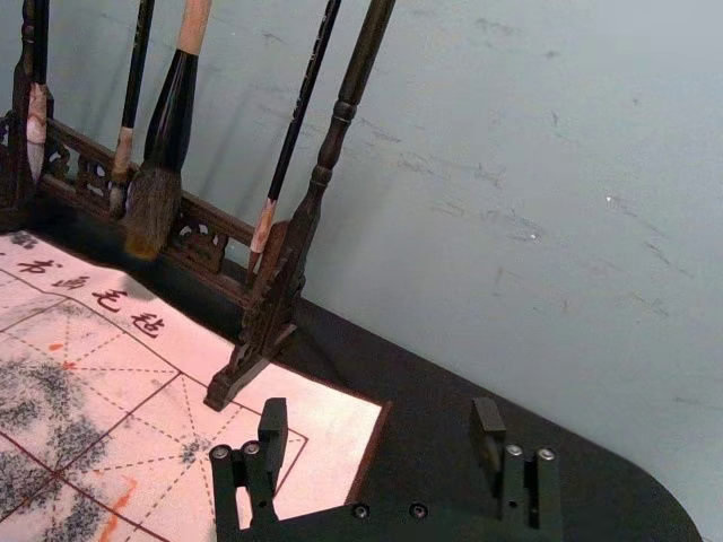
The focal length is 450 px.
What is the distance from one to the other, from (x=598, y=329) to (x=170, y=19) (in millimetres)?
477

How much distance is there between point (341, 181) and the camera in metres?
0.404

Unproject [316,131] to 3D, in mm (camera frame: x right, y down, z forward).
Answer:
(-38, -126, 400)

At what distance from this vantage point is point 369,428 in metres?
0.317

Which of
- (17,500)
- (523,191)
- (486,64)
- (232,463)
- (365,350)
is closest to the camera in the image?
(232,463)

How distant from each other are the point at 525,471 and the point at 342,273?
311 mm

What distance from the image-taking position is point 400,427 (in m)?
0.339

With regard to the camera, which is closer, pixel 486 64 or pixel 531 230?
pixel 486 64

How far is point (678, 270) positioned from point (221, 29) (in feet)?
1.430

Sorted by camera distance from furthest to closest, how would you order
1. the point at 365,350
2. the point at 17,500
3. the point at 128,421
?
the point at 365,350
the point at 128,421
the point at 17,500

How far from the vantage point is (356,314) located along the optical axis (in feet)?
1.448

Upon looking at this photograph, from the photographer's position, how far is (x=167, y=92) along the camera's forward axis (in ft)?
0.881

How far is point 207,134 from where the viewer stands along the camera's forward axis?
429 millimetres

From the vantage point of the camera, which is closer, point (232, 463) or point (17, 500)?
point (232, 463)

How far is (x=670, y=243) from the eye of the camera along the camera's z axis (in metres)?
0.349

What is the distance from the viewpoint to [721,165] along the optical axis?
1.057ft

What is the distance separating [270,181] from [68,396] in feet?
0.817

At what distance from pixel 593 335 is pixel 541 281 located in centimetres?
6.8

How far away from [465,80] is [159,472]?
1.124 ft

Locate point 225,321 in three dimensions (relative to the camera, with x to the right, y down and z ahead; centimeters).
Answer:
(-11.2, 4.2, 37.2)

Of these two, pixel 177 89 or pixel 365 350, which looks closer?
pixel 177 89

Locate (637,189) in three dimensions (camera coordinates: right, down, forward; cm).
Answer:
(21.6, -6.4, 34.2)

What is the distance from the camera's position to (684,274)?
13.93 inches
